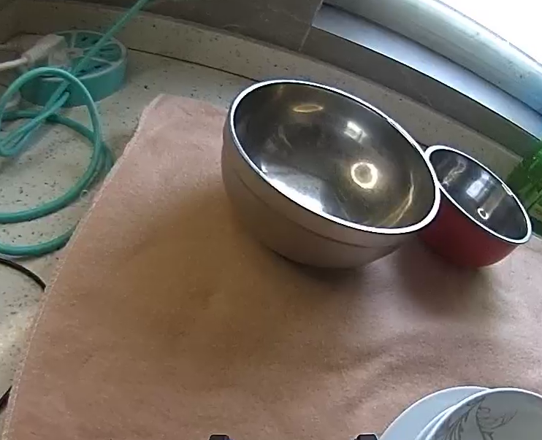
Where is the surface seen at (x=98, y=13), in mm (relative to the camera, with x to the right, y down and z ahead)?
(-196, -252, 461)

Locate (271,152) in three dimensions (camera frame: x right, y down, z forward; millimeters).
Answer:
(0, -45, 299)

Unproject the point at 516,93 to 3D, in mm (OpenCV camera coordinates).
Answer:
(360, -214, 596)

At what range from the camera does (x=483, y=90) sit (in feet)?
1.812

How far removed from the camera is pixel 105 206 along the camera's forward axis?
0.271 m

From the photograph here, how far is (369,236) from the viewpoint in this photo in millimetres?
238

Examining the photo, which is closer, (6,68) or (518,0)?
(6,68)

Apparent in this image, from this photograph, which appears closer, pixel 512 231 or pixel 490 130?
pixel 512 231

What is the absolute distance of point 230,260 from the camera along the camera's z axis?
0.926 feet

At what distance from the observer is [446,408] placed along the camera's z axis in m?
0.222

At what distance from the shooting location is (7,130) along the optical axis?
35.3 cm

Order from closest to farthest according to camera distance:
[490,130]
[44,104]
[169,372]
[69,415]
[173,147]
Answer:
[69,415] → [169,372] → [173,147] → [44,104] → [490,130]

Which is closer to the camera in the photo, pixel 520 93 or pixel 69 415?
pixel 69 415

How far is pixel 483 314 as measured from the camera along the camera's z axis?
0.329m

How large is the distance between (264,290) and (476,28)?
1.695 ft

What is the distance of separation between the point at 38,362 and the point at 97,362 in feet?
0.106

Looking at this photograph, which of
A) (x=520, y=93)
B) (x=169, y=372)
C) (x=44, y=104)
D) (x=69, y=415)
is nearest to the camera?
(x=69, y=415)

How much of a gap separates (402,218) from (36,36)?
47.1 cm

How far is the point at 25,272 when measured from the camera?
26.8cm

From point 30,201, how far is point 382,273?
26.9 centimetres

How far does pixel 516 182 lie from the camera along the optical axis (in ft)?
1.730

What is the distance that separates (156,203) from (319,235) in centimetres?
11.7

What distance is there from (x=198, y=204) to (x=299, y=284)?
0.088 metres
